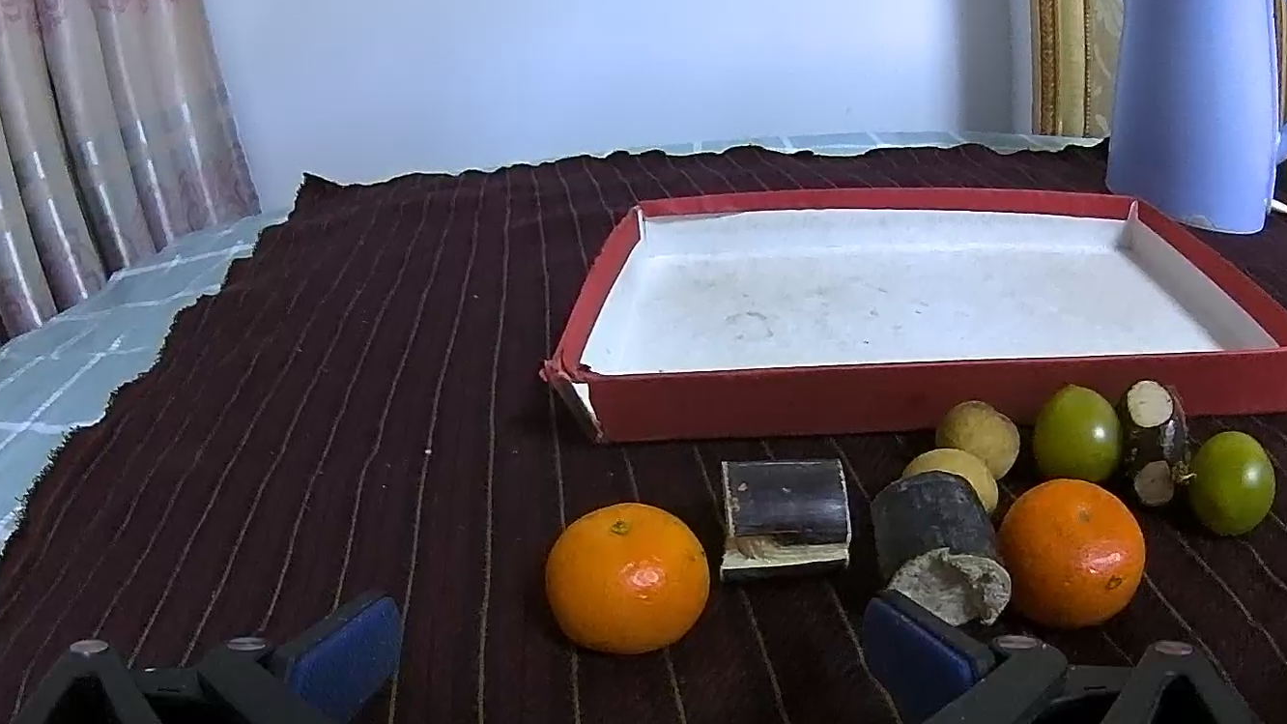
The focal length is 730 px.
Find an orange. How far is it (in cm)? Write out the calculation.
Position in the image: (627, 576)
Edge pixels: (545, 578), (709, 578)
Apparent size = 709 - 545 = 164 px
Actual size ≈ 4.1 cm
Distance from the camera = focal length × actual size / apparent size = 730 × 4.1 / 164 = 18.2 cm
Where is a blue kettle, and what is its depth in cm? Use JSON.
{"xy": [1196, 140], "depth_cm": 37.5}
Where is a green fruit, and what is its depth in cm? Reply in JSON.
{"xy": [1077, 441], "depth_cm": 19.4}
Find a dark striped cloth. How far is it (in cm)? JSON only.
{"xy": [342, 423], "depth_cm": 30.1}
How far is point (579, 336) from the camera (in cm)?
28.0
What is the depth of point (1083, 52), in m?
0.637
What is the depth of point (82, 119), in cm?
69.8
